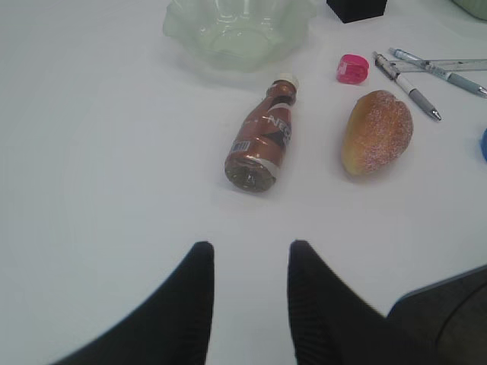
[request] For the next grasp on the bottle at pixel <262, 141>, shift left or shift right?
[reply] right
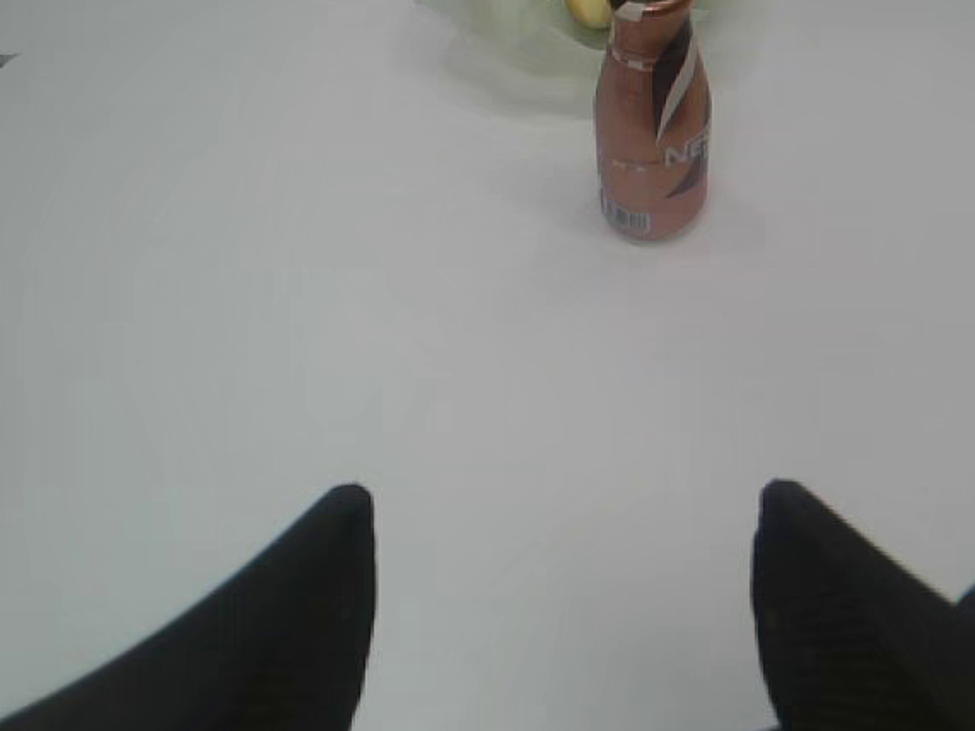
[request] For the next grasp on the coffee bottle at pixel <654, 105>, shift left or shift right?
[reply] right
